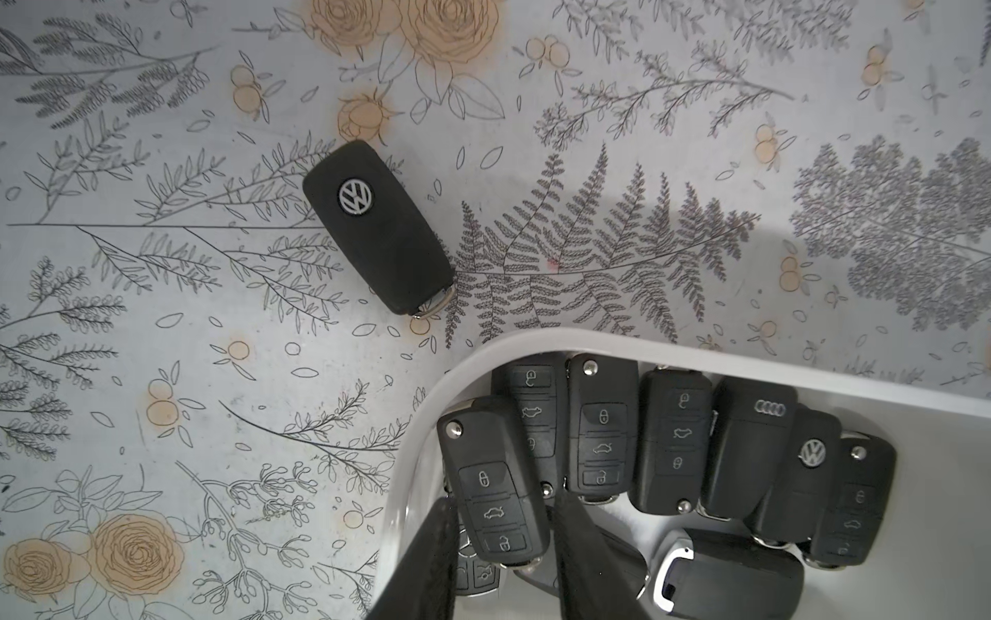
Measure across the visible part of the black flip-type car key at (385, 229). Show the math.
Actual size ≈ 3.3 cm
Endpoints: (347, 257), (416, 208)
Size in the image = √((416 - 347)² + (257 - 208)²) = 85 px
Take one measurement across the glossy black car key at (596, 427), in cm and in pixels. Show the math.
Actual size ≈ 3.0 cm
Endpoints: (569, 427), (637, 427)
Size in the image = 637 - 569 = 68 px
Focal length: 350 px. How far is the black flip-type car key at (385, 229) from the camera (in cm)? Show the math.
Depth = focal length × actual size / size in the image = 350 × 3.3 / 85 = 13.6 cm
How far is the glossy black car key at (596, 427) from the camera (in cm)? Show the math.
Depth = focal length × actual size / size in the image = 350 × 3.0 / 68 = 15.4 cm
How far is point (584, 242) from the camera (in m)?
0.162
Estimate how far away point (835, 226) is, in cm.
17.3
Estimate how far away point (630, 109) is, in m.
0.156
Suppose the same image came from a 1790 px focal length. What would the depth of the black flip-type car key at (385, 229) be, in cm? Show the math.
Depth = focal length × actual size / size in the image = 1790 × 3.3 / 85 = 69.5 cm
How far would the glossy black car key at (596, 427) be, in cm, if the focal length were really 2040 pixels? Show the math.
Depth = focal length × actual size / size in the image = 2040 × 3.0 / 68 = 90.0 cm
